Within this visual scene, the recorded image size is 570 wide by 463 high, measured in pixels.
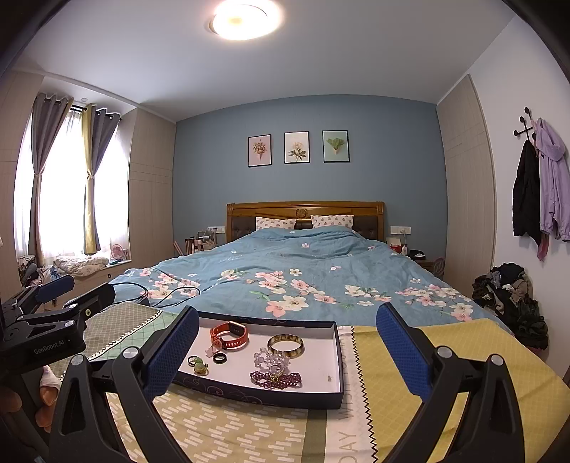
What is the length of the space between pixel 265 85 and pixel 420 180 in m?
2.081

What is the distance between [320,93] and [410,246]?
2.130 metres

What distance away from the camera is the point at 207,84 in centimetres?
181.4

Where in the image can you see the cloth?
(347, 442)

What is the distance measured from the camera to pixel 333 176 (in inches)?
91.55

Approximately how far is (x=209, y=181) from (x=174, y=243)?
40.05 inches

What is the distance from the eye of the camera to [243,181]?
8.350 ft

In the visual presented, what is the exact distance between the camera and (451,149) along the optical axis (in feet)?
5.856

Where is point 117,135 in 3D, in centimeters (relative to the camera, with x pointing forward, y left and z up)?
(193.6, 219.7, 144.3)

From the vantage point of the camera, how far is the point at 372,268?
119.8 centimetres

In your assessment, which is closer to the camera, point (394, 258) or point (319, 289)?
point (319, 289)

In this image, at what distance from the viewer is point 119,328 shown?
349 mm

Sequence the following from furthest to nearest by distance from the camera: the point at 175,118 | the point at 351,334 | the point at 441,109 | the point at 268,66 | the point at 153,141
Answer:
the point at 175,118, the point at 153,141, the point at 441,109, the point at 268,66, the point at 351,334

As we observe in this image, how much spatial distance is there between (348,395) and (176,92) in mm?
2860

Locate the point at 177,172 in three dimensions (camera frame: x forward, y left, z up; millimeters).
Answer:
(2731, 1544, 1053)

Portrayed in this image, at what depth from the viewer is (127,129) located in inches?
74.56

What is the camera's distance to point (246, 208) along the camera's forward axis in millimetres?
2501

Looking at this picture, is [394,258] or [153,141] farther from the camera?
[153,141]
